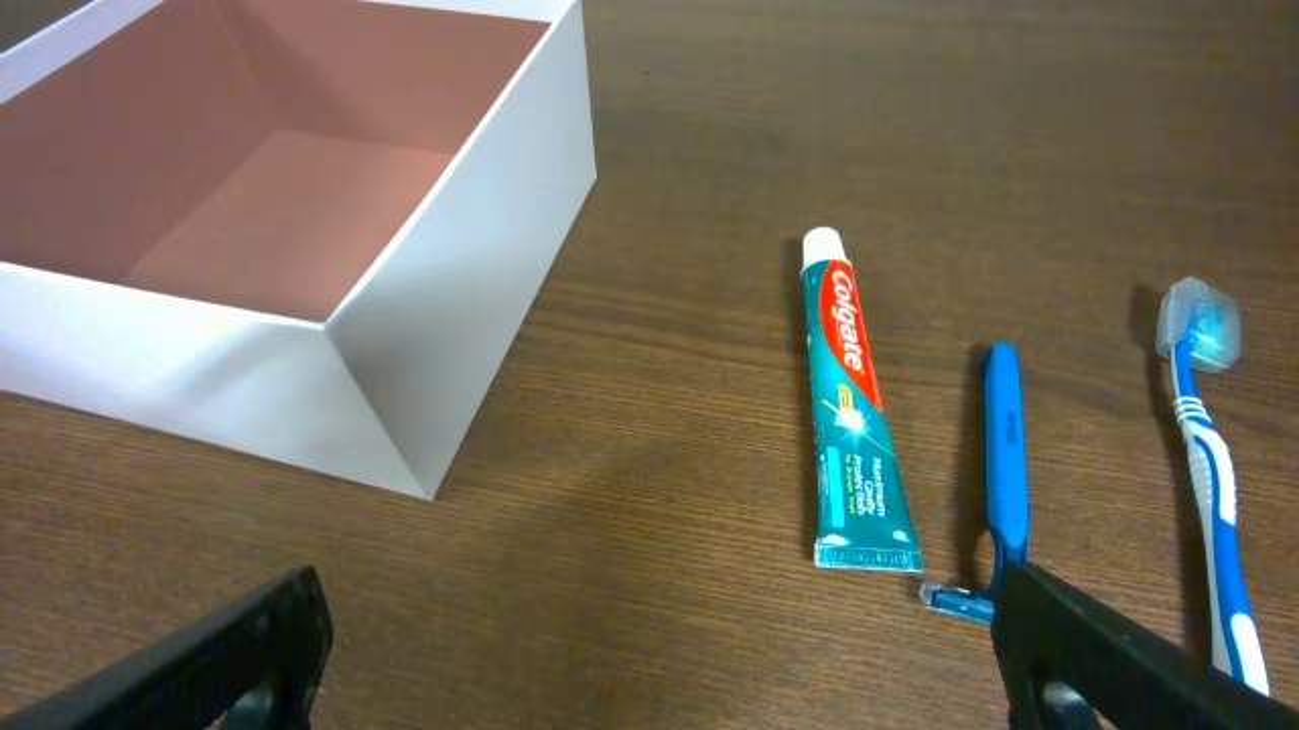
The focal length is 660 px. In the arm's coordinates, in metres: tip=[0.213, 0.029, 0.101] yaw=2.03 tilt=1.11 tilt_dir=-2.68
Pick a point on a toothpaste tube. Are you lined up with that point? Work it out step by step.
Toothpaste tube: at (853, 398)
Where the gripper would land if lowered straight down: below the picture
Offset right in the picture ≈ 0.072 m
Offset up in the picture ≈ 0.104 m
Picture right, in the arm's axes = (cos(yaw), sin(yaw)) = (cos(2.03), sin(2.03)) = (-0.443, 0.896)
Picture up, in the arm's axes = (-sin(yaw), cos(yaw)) = (-0.896, -0.443)
Move = offset right × picture right + offset up × picture up = 0.072 × (-0.443, 0.896) + 0.104 × (-0.896, -0.443) = (-0.125, 0.018) m
New position = tip + move = (0.213, 0.029) + (-0.125, 0.018) = (0.088, 0.047) m
Distance to move = √((-0.125)² + 0.018²) = 0.126 m
Lined up (within 0.02 m)? 0.126 ≥ 0.02, so no
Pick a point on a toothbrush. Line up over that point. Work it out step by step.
Toothbrush: at (1206, 457)
Where the gripper would land if lowered straight down: below the picture
Offset right in the picture ≈ 0.189 m
Offset up in the picture ≈ 0.083 m
Picture right, in the arm's axes = (cos(yaw), sin(yaw)) = (cos(2.03), sin(2.03)) = (-0.443, 0.896)
Picture up, in the arm's axes = (-sin(yaw), cos(yaw)) = (-0.896, -0.443)
Move = offset right × picture right + offset up × picture up = 0.189 × (-0.443, 0.896) + 0.083 × (-0.896, -0.443) = (-0.158, 0.133) m
New position = tip + move = (0.213, 0.029) + (-0.158, 0.133) = (0.055, 0.162) m
Distance to move = √((-0.158)² + 0.133²) = 0.207 m
Already lined up (within 0.02 m)? 0.207 ≥ 0.02, so no
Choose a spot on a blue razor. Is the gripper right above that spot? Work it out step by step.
Blue razor: at (1003, 451)
Where the gripper would land if lowered straight down: below the picture
Offset right in the picture ≈ 0.120 m
Offset up in the picture ≈ 0.085 m
Picture right, in the arm's axes = (cos(yaw), sin(yaw)) = (cos(2.03), sin(2.03)) = (-0.443, 0.896)
Picture up, in the arm's axes = (-sin(yaw), cos(yaw)) = (-0.896, -0.443)
Move = offset right × picture right + offset up × picture up = 0.120 × (-0.443, 0.896) + 0.085 × (-0.896, -0.443) = (-0.129, 0.070) m
New position = tip + move = (0.213, 0.029) + (-0.129, 0.070) = (0.084, 0.099) m
Distance to move = √((-0.129)² + 0.070²) = 0.147 m
Lined up (within 0.02 m)? 0.147 ≥ 0.02, so no
